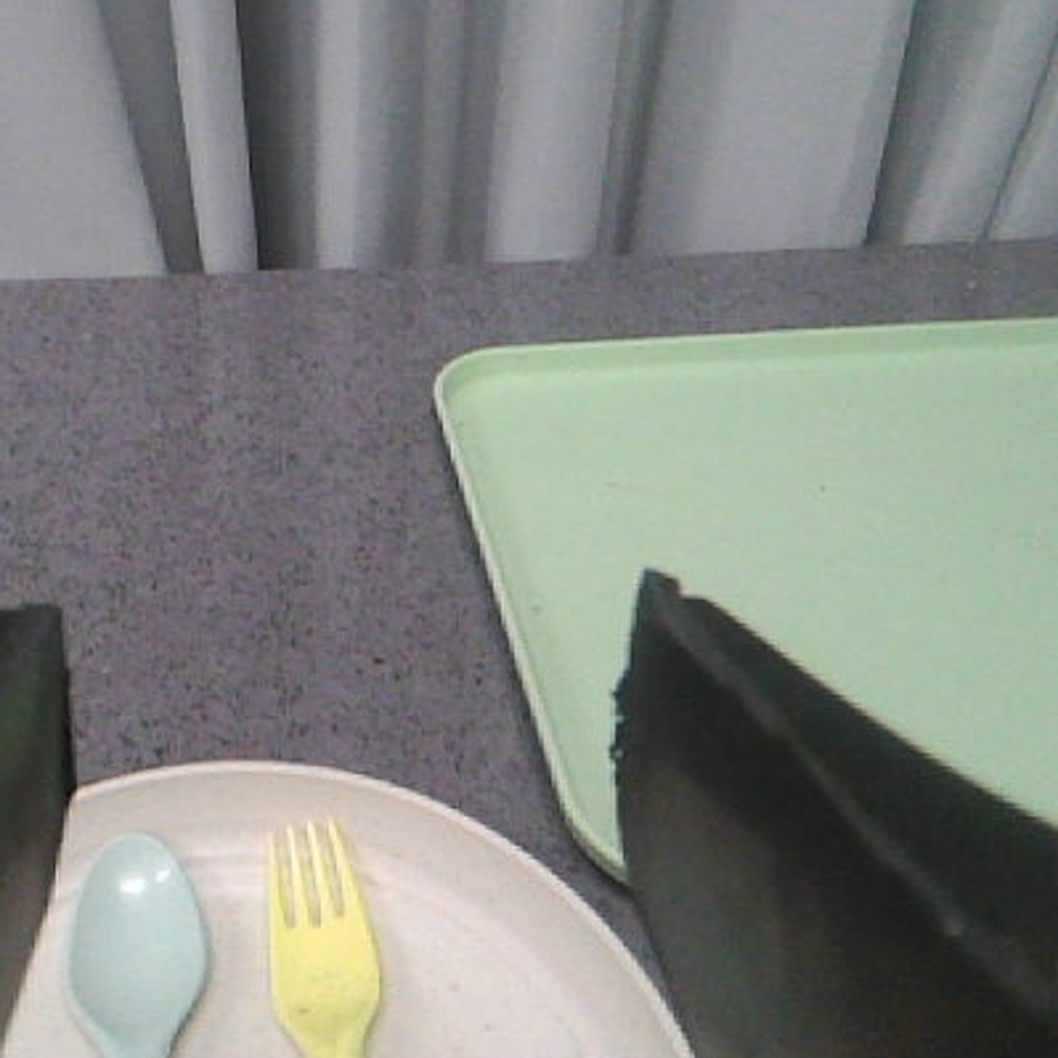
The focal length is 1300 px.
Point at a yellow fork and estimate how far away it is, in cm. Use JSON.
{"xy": [322, 932], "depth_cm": 32.0}
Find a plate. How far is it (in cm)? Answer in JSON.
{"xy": [510, 982], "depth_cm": 31.1}
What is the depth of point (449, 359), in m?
0.56
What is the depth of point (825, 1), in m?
0.59
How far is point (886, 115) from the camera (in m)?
0.63
